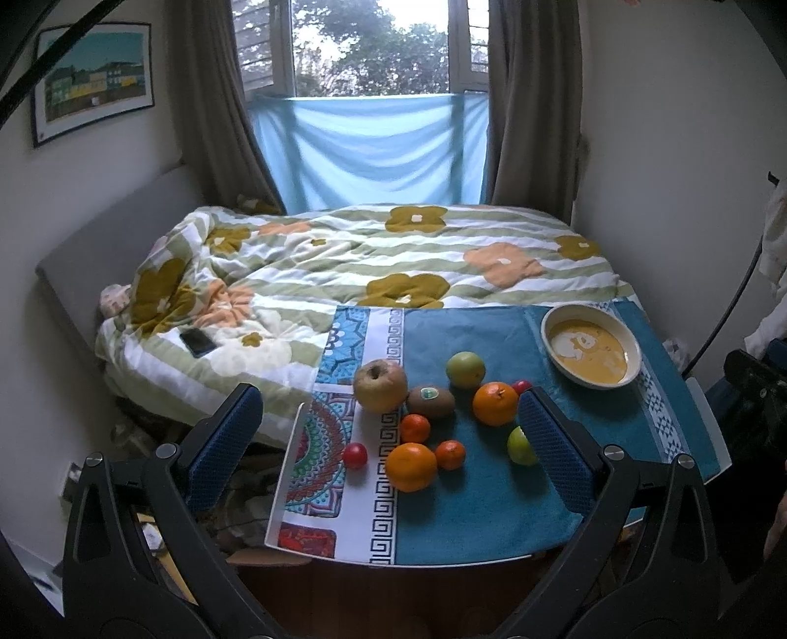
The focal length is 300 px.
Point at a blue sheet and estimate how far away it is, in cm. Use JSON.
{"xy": [369, 148], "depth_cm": 152.3}
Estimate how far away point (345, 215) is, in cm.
137.2
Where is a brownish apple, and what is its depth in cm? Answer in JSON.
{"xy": [380, 385], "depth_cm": 35.8}
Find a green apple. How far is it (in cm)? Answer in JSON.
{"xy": [465, 369], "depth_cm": 39.4}
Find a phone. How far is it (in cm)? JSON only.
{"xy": [197, 342], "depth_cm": 76.3}
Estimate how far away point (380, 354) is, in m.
0.480
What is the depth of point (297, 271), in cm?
104.8
